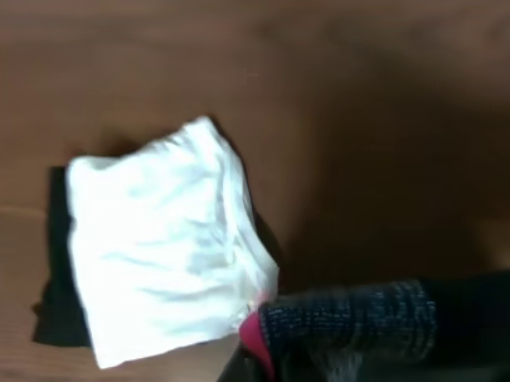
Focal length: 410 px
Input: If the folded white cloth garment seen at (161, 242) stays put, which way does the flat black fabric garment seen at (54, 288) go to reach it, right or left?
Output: Right.
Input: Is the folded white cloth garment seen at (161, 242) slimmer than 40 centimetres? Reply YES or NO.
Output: YES.
